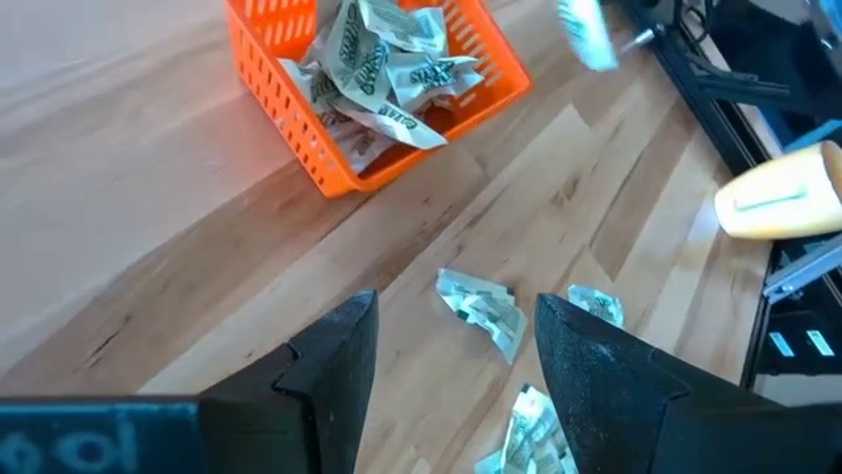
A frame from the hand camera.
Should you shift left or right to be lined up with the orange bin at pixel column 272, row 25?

Left

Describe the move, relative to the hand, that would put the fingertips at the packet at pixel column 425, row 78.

1.0 centimetres left; 6.0 centimetres up; 16.0 centimetres forward

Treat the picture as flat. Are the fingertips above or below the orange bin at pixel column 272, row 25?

Below

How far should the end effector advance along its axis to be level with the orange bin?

About 15.2 centimetres

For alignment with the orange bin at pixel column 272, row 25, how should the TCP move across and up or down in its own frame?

9.0 centimetres left; 8.6 centimetres up

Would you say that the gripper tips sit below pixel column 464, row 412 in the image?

No

